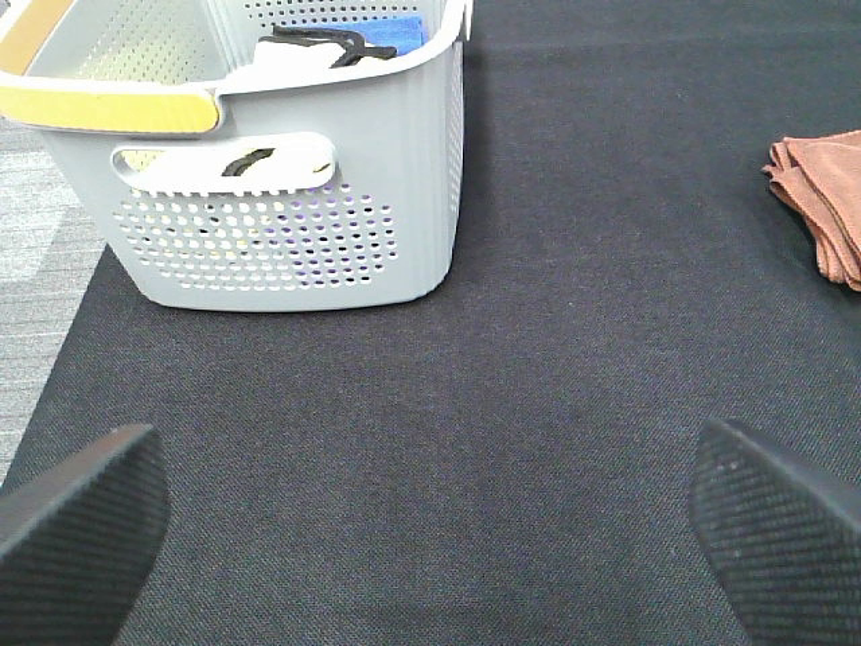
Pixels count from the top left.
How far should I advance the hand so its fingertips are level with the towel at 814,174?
About 35.7 centimeters, forward only.

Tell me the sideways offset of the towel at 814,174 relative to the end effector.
Roughly 27.2 centimeters to the right for the towel at 814,174.

